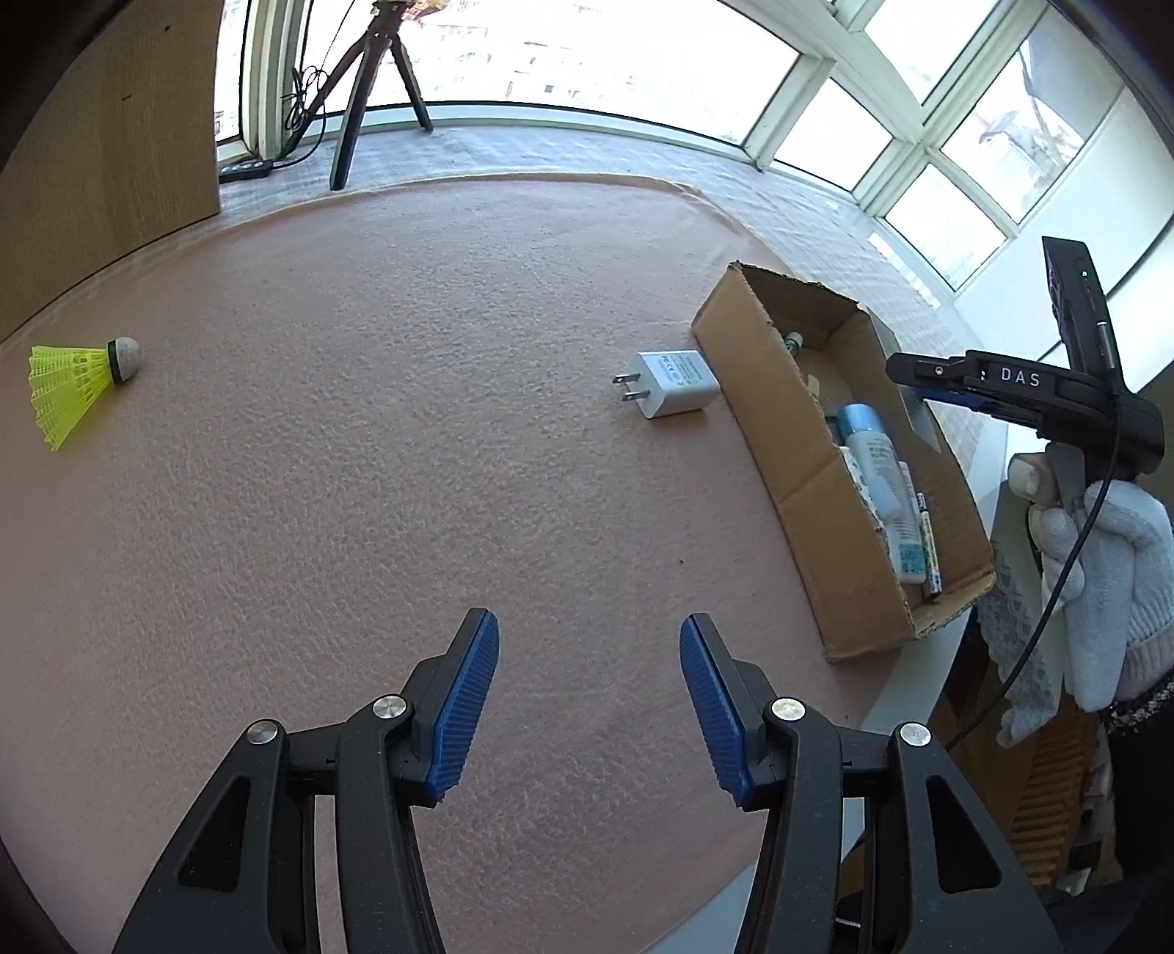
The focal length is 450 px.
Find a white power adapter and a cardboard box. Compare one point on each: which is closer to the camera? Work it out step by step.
White power adapter: at (666, 382), depth ≈ 24.4 cm
Cardboard box: at (866, 610), depth ≈ 19.8 cm
Depths: 19.8 < 24.4
Answer: cardboard box
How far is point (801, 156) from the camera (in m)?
0.825
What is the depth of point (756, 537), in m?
0.246
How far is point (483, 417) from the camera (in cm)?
22.2
